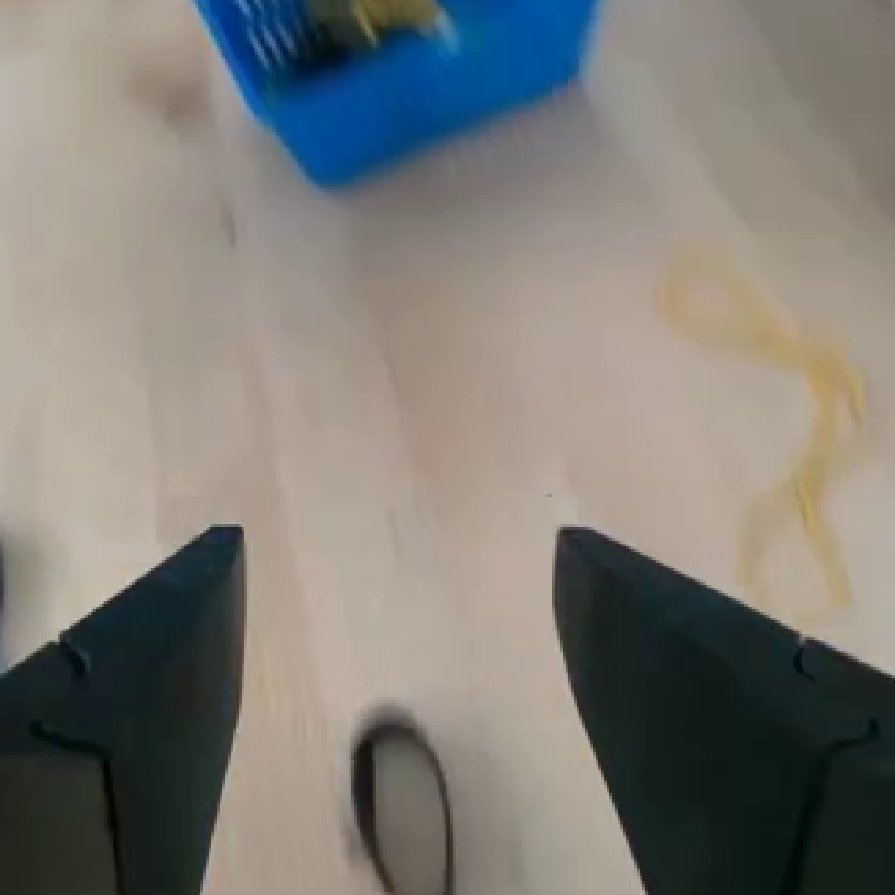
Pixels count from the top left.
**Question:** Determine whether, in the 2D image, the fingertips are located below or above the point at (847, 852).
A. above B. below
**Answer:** A

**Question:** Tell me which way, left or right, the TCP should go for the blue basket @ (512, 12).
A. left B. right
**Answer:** B

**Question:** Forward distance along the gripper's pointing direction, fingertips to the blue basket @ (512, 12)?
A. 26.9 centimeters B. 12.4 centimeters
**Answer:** A

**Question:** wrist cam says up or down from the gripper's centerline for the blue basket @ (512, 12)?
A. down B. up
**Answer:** B

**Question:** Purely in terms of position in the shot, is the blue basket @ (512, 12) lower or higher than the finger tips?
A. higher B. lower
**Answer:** A

